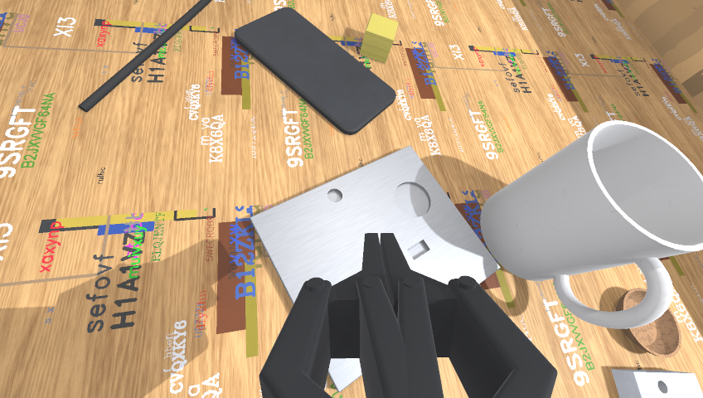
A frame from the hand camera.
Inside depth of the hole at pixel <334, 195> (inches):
0.2
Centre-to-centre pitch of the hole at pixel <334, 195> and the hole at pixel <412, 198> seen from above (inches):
2.6
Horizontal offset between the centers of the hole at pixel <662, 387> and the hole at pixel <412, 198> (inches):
8.8
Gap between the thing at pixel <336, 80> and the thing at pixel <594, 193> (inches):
5.1
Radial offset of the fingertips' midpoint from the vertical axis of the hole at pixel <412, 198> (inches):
3.7
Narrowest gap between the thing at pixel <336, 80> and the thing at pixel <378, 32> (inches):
0.6
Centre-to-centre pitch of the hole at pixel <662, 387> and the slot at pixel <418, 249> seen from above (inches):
7.9
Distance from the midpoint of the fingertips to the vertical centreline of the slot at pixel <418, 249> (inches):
2.6
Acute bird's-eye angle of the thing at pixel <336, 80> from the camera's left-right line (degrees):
41
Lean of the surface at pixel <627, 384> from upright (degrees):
0
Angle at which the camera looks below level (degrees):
63
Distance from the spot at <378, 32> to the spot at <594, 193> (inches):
9.2
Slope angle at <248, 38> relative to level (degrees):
1
